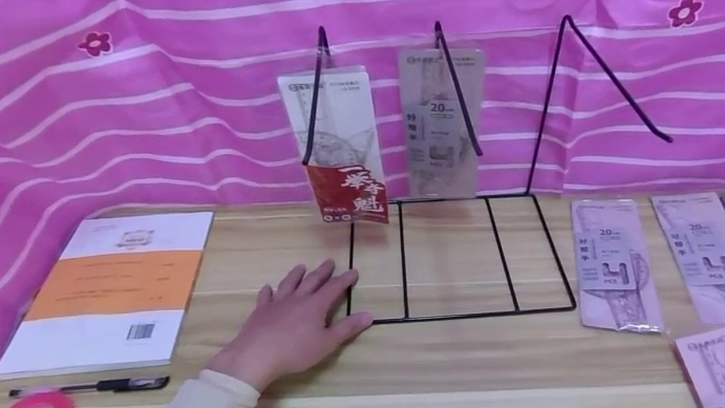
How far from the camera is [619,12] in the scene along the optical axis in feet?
1.487

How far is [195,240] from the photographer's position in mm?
640

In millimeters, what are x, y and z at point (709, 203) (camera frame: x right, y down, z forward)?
(462, -1, 602)

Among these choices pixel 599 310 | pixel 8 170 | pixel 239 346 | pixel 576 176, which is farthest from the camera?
pixel 576 176

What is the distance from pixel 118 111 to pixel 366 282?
34.5 centimetres

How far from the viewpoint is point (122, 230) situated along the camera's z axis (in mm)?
674

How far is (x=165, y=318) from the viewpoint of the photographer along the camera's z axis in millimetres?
554

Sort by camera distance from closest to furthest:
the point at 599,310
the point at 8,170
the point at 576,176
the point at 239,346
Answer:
1. the point at 239,346
2. the point at 599,310
3. the point at 8,170
4. the point at 576,176

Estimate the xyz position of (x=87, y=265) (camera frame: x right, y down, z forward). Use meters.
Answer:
(-0.320, 0.081, 0.617)

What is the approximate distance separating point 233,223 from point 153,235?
9.6 cm

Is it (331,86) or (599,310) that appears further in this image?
(599,310)

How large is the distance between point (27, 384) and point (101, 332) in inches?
3.01

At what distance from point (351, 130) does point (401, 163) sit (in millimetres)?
133

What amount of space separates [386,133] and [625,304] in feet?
1.132

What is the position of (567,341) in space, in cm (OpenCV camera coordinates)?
(21.8, 16.3, 49.4)

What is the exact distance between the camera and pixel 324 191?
553 mm

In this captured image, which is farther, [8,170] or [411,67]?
[8,170]

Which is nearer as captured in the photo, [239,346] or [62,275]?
[239,346]

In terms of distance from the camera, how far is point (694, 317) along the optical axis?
0.484m

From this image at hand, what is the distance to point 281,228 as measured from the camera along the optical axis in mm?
660

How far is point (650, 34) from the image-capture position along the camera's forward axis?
1.498 ft

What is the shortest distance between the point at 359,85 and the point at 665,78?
0.364 metres

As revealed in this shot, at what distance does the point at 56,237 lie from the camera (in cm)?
65.0
